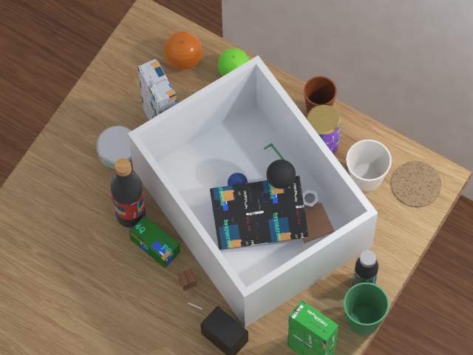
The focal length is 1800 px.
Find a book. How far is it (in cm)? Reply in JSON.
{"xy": [258, 214], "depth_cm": 350.2}
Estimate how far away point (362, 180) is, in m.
3.497
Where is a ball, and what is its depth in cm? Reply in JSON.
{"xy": [281, 174], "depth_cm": 343.8}
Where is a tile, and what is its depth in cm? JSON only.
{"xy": [317, 223], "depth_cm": 353.7}
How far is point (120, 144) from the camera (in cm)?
358.3
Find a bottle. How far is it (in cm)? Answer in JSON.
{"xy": [127, 194], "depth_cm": 341.2}
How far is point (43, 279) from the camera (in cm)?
350.7
